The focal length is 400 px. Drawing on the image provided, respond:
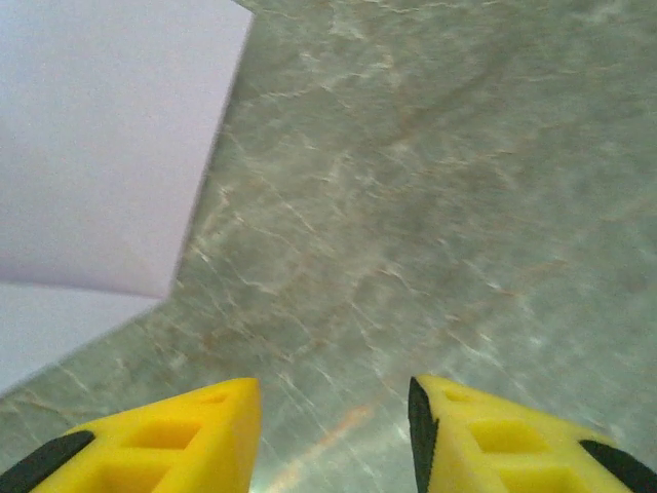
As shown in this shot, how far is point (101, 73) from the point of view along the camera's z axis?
0.456 ft

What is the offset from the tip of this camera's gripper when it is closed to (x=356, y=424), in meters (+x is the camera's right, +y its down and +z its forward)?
(0.011, 0.033, 0.059)

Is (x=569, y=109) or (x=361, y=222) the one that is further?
(x=569, y=109)

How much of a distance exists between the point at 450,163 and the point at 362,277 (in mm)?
63

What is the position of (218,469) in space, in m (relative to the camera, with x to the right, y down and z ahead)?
(-0.019, 0.040, 0.072)

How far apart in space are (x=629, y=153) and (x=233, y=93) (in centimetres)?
19.2

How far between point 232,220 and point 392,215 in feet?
0.207

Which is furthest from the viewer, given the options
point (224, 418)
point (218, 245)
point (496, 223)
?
point (496, 223)

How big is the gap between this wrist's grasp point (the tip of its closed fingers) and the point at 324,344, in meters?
0.058

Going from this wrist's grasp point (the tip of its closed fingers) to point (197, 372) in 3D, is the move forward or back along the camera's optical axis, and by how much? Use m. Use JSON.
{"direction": "forward", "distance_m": 0.046}

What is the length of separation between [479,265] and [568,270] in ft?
0.154

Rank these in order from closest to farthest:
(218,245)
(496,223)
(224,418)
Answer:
(224,418), (218,245), (496,223)

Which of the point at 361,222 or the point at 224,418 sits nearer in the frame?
the point at 224,418

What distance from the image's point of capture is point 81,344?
13.1 cm

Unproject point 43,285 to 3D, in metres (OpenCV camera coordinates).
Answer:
(-0.091, 0.012, 0.130)

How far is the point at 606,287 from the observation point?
7.42 inches

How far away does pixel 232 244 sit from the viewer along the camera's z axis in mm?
146

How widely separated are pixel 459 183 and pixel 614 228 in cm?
8.6

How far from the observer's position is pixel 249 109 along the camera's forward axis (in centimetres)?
15.2

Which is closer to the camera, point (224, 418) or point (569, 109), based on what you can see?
point (224, 418)

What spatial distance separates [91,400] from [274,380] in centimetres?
6.0

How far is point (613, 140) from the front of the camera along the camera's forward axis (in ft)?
0.645

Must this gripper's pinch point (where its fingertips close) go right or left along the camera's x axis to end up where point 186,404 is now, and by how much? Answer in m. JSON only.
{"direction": "left", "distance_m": 0.028}

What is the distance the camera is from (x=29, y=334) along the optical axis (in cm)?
12.8

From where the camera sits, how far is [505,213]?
177 mm

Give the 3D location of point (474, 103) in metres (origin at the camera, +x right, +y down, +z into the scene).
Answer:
(0.067, -0.064, 0.177)

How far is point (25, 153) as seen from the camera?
0.431 ft
